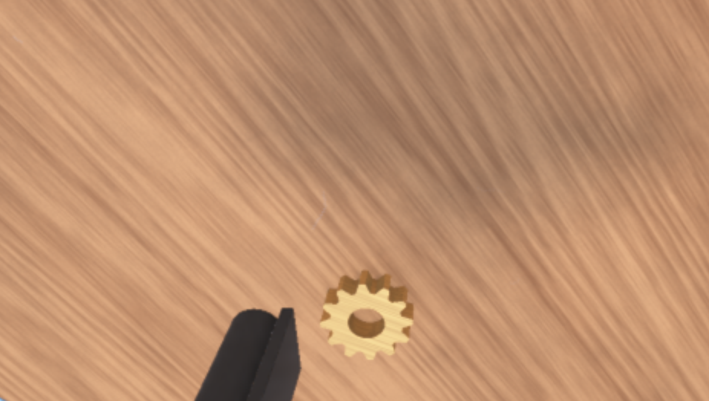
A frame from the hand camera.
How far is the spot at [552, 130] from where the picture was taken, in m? Somewhere near 0.183 metres.
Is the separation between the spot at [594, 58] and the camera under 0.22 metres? Yes
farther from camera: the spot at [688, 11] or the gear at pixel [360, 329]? The gear at pixel [360, 329].
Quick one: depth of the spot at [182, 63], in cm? Around 18.9 centimetres.
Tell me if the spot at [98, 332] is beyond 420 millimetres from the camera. No
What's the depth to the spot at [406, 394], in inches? Around 9.3 inches.
